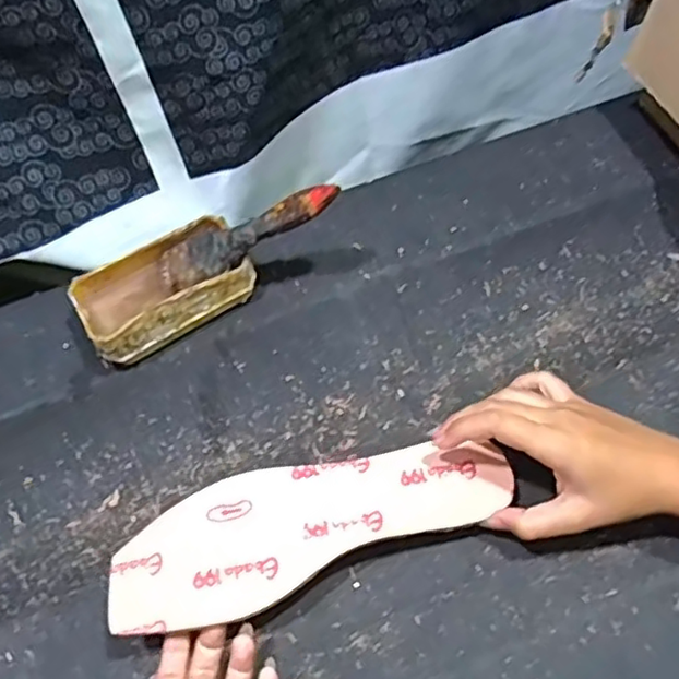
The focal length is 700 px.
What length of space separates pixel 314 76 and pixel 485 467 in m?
0.428

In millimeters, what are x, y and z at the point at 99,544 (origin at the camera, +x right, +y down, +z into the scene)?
(-163, 139, 477)

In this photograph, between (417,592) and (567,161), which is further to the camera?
(567,161)

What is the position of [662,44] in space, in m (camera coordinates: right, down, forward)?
(0.237, -0.217, 0.516)

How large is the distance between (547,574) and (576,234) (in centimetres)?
27.7

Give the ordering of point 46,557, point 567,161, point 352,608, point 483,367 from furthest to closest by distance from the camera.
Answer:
point 567,161, point 483,367, point 46,557, point 352,608

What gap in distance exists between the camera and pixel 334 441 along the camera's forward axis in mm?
503

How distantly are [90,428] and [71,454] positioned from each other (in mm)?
23

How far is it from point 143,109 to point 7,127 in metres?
0.111

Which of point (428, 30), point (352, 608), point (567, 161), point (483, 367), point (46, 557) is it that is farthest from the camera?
point (428, 30)

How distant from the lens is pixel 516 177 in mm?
584

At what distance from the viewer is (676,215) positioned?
581 millimetres

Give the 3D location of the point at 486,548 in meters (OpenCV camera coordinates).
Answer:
(0.091, 0.129, 0.434)

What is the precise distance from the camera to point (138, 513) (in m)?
0.488

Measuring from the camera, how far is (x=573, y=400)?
431 millimetres

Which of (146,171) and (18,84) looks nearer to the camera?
(18,84)

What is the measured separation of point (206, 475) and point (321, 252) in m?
0.193

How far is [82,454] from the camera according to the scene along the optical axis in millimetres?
511

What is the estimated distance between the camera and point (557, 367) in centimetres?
51.5

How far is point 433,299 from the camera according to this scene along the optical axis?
546 mm

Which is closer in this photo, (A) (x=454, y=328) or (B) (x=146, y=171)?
(A) (x=454, y=328)

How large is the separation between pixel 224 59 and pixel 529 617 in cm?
48.4

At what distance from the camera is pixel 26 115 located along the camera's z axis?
0.585 meters
